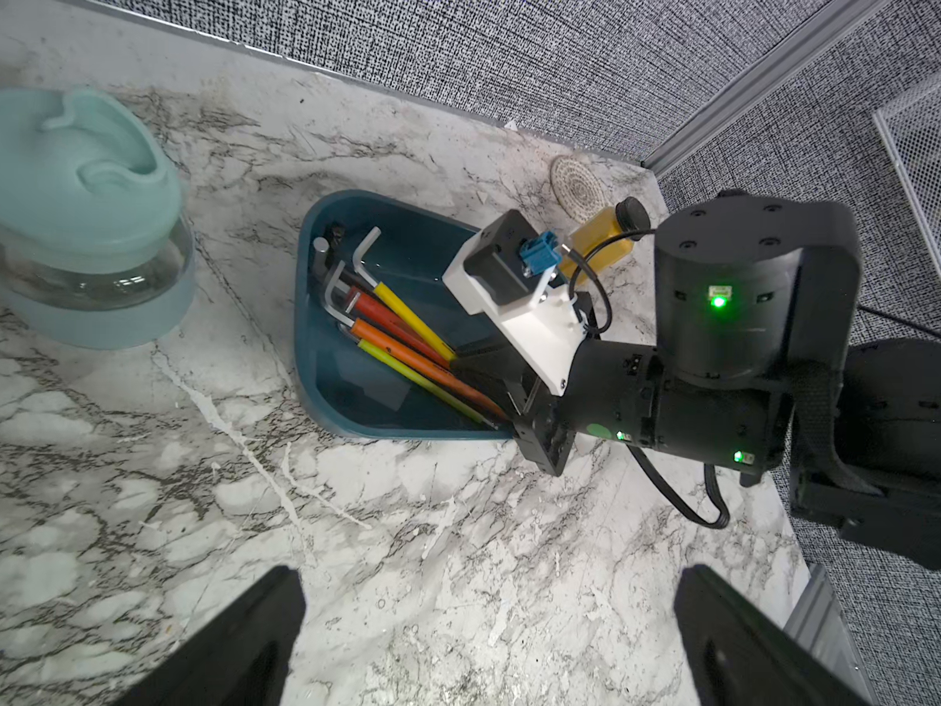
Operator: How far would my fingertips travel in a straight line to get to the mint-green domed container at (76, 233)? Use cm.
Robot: 18.7 cm.
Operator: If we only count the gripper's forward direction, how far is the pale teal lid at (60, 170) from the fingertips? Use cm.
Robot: 9.8 cm.
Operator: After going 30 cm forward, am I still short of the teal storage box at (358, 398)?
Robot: No.
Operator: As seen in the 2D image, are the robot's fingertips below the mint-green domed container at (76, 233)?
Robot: Yes.
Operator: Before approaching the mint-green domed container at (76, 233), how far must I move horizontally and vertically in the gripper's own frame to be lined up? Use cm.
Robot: 15.2 cm to the left; 6.1 cm up.
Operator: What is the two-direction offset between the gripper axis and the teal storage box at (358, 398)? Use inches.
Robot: 3.6 in to the left; 2.7 in down.
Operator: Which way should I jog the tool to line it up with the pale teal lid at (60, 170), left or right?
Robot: Left.
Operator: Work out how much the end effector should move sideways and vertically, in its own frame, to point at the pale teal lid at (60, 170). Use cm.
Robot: 15.6 cm to the left; 8.1 cm up.
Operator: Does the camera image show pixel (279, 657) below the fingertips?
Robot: Yes.
